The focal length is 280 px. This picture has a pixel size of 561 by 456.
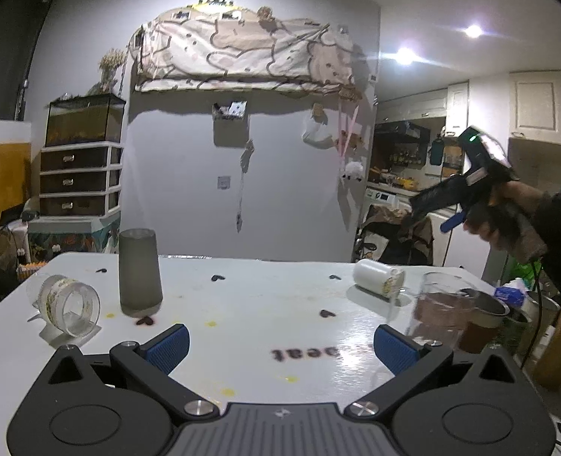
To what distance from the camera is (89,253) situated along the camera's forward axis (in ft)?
1.857

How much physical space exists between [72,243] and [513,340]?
1.242 metres

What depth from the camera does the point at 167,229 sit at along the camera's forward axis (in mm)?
1187

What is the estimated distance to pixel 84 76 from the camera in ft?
3.040

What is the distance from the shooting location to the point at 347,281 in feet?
1.957

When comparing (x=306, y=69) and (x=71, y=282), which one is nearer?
(x=71, y=282)

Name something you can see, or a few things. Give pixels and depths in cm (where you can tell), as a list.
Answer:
- clear glass cup (67,308)
- blurred glass mug (442,312)
- frosted grey tumbler (139,273): 38.6 cm

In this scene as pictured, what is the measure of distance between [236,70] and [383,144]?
2.923 metres

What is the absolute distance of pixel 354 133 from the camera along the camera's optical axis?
4.036 ft

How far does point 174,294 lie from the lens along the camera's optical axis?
448mm

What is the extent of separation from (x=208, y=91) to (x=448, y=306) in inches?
45.90

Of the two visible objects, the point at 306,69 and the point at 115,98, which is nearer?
the point at 115,98

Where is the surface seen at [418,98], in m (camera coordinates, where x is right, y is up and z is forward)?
(1.392, 1.376, 2.407)

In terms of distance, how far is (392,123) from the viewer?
291.1cm

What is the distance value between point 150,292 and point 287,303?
9.12 inches

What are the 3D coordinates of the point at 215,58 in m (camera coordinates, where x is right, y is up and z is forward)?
(-0.272, 0.734, 1.017)

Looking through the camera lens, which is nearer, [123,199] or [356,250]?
[123,199]

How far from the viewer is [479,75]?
4.929 feet
